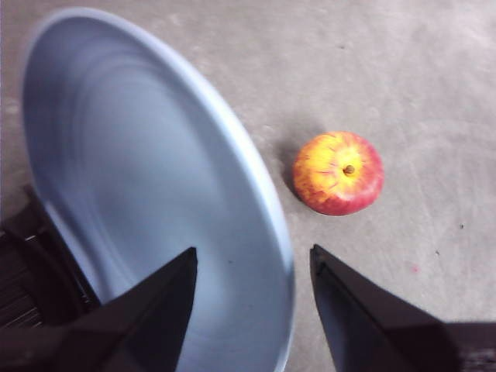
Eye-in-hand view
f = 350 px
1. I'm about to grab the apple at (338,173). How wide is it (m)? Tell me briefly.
The apple at (338,173) has a width of 0.076m.
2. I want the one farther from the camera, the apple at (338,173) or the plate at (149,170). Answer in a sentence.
Comparing the plate at (149,170) and the apple at (338,173), the more distant object is the apple.
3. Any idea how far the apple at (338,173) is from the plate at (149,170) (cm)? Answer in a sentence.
The real-world distance between the apple at (338,173) and the plate at (149,170) is approximately 16.2cm.
